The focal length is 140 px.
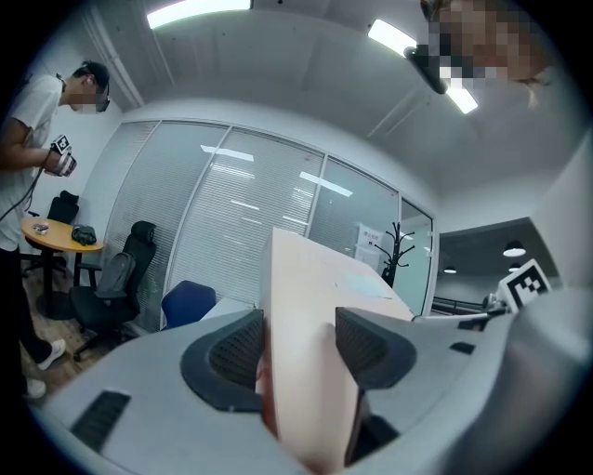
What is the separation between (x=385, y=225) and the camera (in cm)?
142.5

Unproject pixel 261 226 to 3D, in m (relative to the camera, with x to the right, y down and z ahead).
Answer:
(-0.296, -0.095, 1.166)

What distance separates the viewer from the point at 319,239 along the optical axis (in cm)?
125.1

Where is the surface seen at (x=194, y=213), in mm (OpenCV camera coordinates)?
(-887, -210, 1055)

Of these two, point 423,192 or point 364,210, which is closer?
point 364,210

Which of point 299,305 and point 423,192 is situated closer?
point 299,305

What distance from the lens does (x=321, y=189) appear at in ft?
4.343

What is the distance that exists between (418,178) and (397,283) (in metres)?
1.667

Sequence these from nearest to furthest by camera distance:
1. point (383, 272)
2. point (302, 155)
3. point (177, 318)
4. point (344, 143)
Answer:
1. point (177, 318)
2. point (383, 272)
3. point (302, 155)
4. point (344, 143)

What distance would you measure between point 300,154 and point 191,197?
1.136m

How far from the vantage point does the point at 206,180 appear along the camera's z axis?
3.643 ft

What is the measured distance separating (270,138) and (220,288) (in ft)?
5.072

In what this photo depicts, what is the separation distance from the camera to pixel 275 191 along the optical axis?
1231 mm

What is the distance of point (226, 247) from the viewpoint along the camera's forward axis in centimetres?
108.3

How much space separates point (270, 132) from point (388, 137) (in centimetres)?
179.4

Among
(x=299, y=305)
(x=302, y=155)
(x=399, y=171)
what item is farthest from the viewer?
(x=399, y=171)

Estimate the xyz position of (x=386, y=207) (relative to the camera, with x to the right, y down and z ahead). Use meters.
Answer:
(1.056, -0.351, 1.466)

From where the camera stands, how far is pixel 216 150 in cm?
115.3

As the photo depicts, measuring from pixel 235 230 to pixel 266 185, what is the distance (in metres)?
0.488

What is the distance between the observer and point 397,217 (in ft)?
4.877

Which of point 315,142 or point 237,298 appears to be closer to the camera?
point 237,298

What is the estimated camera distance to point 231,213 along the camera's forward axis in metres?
1.127

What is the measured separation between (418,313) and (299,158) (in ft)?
8.291
